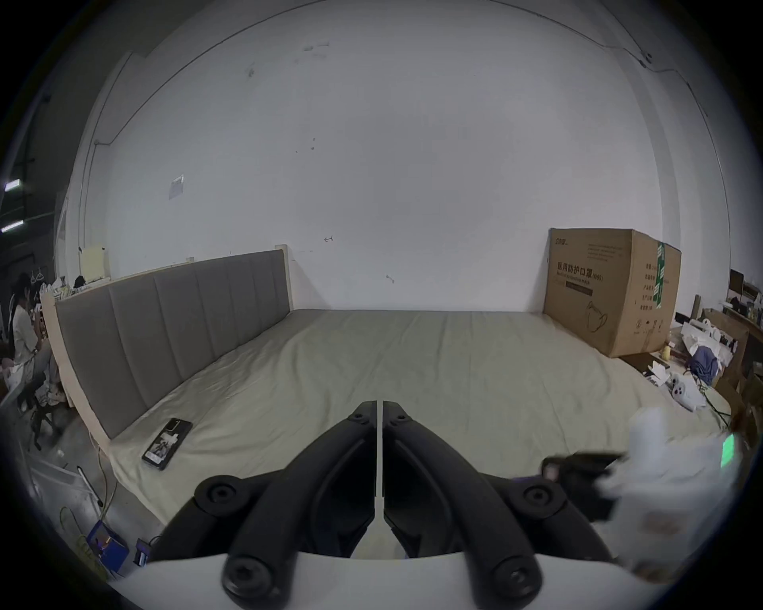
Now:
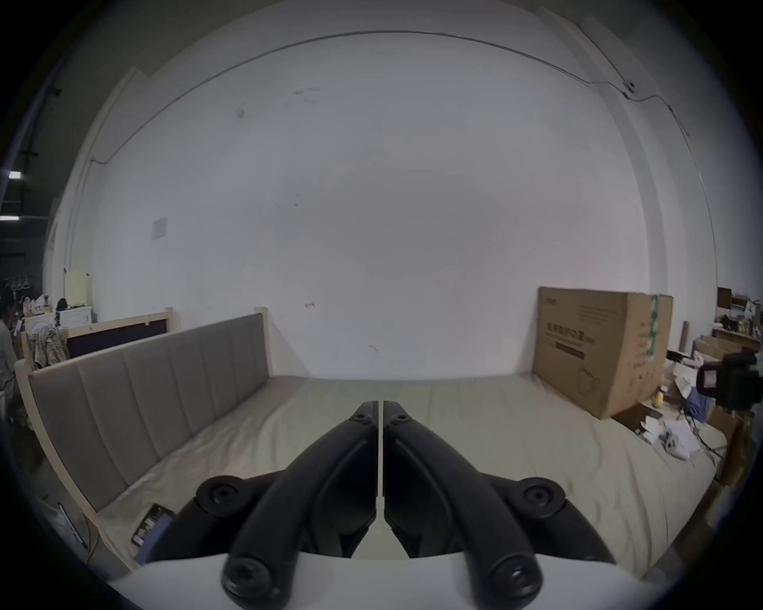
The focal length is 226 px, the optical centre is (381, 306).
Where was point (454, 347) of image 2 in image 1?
[467, 279]
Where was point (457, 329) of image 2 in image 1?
[470, 262]
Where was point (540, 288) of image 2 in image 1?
[551, 230]
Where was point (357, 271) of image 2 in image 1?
[373, 206]
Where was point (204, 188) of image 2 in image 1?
[220, 142]
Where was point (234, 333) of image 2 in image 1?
[257, 265]
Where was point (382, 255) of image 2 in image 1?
[398, 190]
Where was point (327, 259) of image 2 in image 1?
[345, 196]
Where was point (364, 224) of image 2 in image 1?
[379, 163]
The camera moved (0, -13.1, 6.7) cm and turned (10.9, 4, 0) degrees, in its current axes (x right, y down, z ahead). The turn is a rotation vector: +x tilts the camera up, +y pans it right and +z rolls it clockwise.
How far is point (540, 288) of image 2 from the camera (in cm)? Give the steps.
In image 1: (551, 230)
Lens distortion: too large to triangulate
Depth by eye ~ 105.9 cm
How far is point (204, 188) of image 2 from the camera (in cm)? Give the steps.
In image 1: (220, 142)
Lens distortion: too large to triangulate
Depth by eye ~ 108.0 cm
